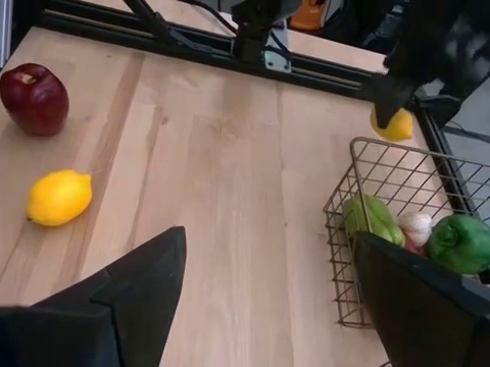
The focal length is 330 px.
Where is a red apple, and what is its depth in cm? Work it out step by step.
Pixel: (33, 91)
Endpoints: (9, 114), (62, 84)
Apparent span = √((62 - 9)² + (114 - 84)²) = 61 px
True span ≈ 6.8 cm
Depth = focal length × true span / apparent span = 330 × 6.8 / 61 = 36.8 cm
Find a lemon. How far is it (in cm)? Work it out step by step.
Pixel: (60, 193)
Endpoints: (59, 170), (59, 224)
Apparent span = 224 - 170 = 54 px
True span ≈ 5.8 cm
Depth = focal length × true span / apparent span = 330 × 5.8 / 54 = 35.4 cm
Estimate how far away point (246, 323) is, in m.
0.36
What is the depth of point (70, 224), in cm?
37.2
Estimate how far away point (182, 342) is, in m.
0.34
